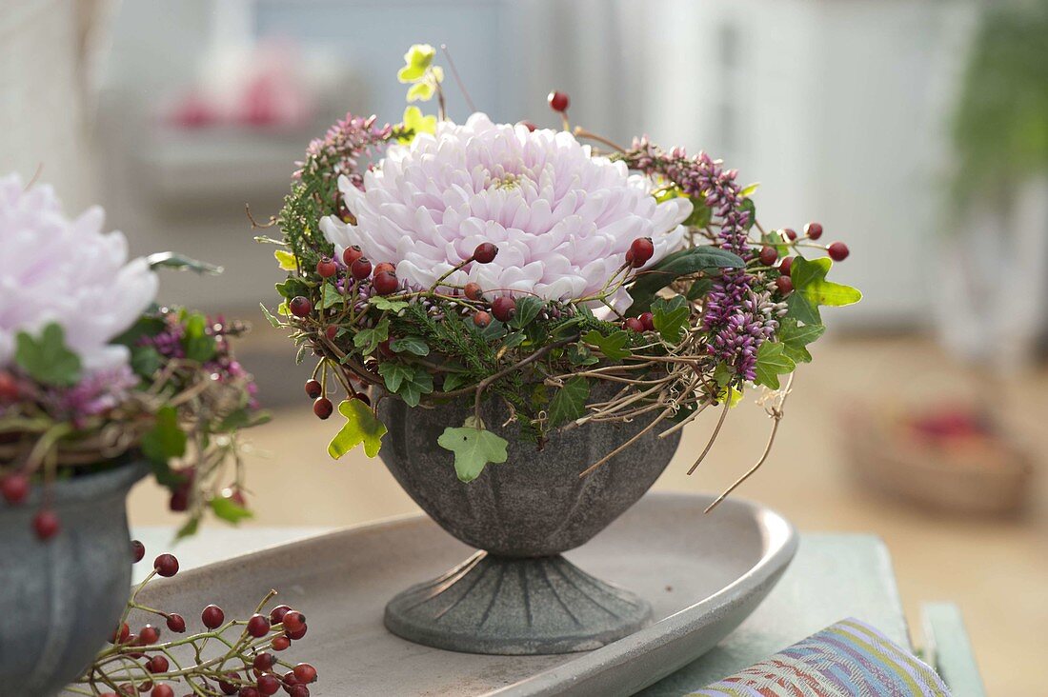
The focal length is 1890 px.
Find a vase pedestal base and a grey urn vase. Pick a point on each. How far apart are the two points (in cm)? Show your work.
Vase pedestal base: at (515, 607), depth ≈ 71.2 cm
Grey urn vase: at (519, 533), depth ≈ 69.6 cm
Difference across the image ≈ 3.0 cm
Depth difference = 71.2 - 69.6 = 1.6 cm
Straight-line distance = √(difference across the image² + depth difference²) = √(3.0² + 1.6²) = 3.4 cm
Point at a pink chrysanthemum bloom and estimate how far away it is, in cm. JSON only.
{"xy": [506, 210], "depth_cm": 64.0}
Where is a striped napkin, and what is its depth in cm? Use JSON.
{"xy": [836, 667], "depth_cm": 67.3}
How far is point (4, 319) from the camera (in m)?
0.525
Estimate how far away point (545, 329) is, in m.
0.643
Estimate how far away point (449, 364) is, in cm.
65.0
